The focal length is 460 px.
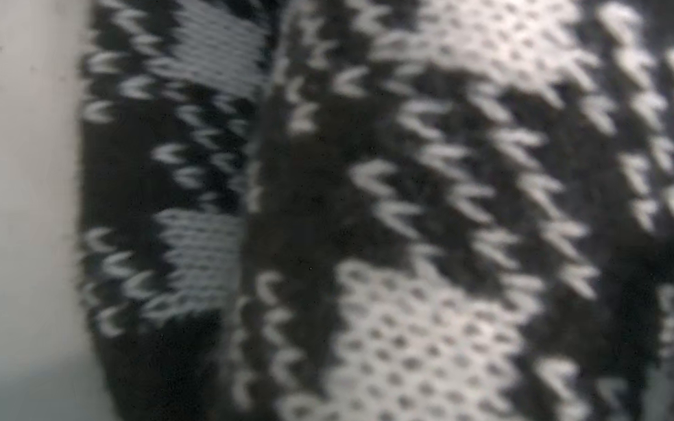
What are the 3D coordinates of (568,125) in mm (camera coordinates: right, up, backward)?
(27, 9, -50)

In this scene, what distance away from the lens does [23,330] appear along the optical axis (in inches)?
3.45

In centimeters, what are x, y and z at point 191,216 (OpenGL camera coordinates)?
(-2.6, -0.1, -9.2)

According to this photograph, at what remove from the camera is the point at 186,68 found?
0.301 ft

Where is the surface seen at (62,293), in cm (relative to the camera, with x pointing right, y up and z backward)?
(-4.7, -1.3, -9.0)

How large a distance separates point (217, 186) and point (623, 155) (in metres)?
0.070

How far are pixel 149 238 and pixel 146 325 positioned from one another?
0.047 feet

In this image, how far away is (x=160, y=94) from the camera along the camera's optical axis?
0.298ft

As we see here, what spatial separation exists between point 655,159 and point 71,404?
0.099 meters

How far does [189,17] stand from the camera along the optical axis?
92 mm

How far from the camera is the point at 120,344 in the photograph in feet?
0.290

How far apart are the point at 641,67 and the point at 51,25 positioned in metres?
0.100

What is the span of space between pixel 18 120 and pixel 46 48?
14 millimetres

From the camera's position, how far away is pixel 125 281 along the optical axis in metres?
0.089

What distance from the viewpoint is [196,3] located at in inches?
3.64

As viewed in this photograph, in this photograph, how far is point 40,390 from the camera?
8.7cm

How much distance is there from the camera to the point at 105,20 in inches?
3.61
